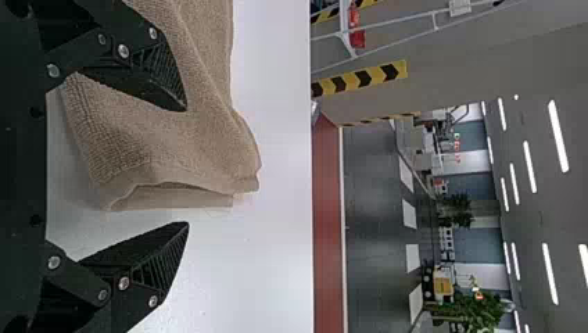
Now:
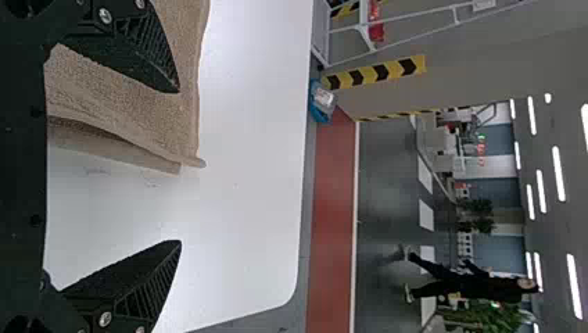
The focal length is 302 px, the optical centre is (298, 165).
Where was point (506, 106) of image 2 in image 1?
[478, 103]
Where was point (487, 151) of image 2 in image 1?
[462, 148]
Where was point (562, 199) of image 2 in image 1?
[534, 190]
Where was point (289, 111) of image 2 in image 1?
[297, 144]
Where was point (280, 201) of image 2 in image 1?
[295, 246]
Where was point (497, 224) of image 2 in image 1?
[475, 217]
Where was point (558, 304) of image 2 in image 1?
[535, 291]
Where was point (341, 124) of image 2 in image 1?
[325, 130]
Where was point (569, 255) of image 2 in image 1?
[544, 244]
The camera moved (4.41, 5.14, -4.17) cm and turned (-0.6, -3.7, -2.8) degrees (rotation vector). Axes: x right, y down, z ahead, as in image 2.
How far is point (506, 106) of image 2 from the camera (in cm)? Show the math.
Match in image 1: (478, 103)
Lens distortion: small
With the camera's turn undone = (478, 103) rotated by (0.6, 3.7, 2.8) degrees = (509, 107)
Parallax in x = 509 - 506 = 3 px, too small to triangulate
Depth ≈ 1123.7 cm
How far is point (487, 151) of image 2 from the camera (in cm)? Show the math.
Match in image 1: (462, 148)
Lens distortion: small
With the camera's turn undone = (462, 148) rotated by (0.6, 3.7, 2.8) degrees = (489, 153)
Parallax in x = 489 - 487 = 2 px, too small to triangulate
Depth ≈ 1177.3 cm
